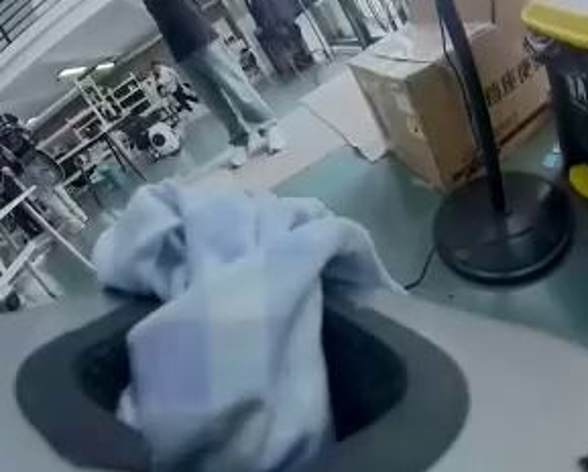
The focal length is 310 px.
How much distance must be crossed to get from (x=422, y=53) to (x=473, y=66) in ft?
1.07

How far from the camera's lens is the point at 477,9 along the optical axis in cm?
74.9

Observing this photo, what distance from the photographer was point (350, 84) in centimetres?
222.8

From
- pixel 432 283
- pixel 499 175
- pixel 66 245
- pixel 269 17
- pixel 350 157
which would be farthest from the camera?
pixel 269 17

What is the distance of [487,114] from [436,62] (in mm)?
245

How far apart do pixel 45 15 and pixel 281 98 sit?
155.03 inches

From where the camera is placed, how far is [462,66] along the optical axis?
576 millimetres

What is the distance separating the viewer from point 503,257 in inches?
30.77

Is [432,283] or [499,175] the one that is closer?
[499,175]

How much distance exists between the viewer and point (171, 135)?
133.84 inches

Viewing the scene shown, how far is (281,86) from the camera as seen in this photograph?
3334mm

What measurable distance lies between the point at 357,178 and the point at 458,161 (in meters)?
0.51

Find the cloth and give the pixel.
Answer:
(216, 355)

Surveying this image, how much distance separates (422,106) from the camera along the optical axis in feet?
2.74

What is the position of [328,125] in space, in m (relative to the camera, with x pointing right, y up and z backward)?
(0.242, 0.706, -1.925)

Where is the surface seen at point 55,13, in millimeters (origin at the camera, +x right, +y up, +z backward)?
(-3506, 3039, -2815)

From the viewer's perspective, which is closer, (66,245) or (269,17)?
(66,245)

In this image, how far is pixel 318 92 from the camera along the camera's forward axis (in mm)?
2485
